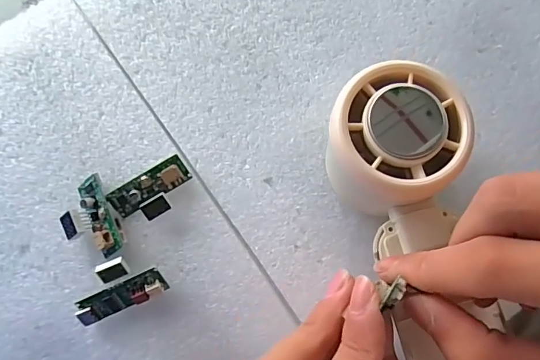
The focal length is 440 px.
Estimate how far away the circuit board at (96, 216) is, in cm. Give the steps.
Edge pixels: (78, 187), (112, 256)
Actual span ≈ 3.7 cm
Apparent span = √((112 − 78)² + (256 − 187)²) = 77 px
Depth = focal length × actual span / apparent span = 440 × 3.7 / 77 = 21.1 cm
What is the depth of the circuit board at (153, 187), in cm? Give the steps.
Edge pixels: (113, 207), (184, 165)
Actual span ≈ 4.0 cm
Apparent span = √((184 − 113)² + (207 − 165)²) = 82 px
Depth = focal length × actual span / apparent span = 440 × 4.0 / 82 = 21.5 cm
